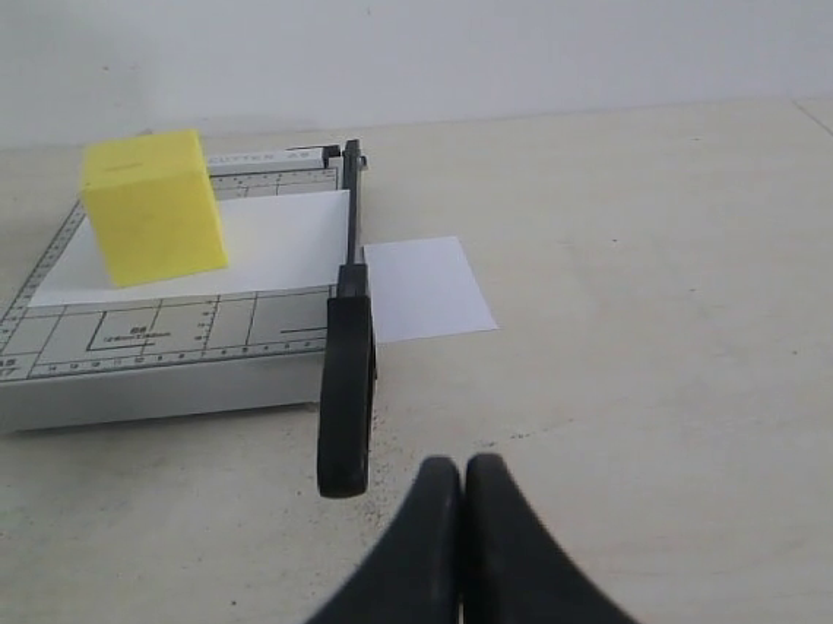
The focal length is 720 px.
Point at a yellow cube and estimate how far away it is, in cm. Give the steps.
Pixel: (148, 198)
Edges: (136, 138), (164, 278)
Apparent size = sqrt((164 - 136)**2 + (278 - 138)**2) = 143 px
True size ~ 8.1 cm
Depth = focal length * true size / apparent size = 720 * 8.1 / 143 = 40.8 cm
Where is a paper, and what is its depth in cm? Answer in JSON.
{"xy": [427, 294], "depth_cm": 45.3}
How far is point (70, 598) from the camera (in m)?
0.296
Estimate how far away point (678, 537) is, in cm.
30.7
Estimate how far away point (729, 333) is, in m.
0.411
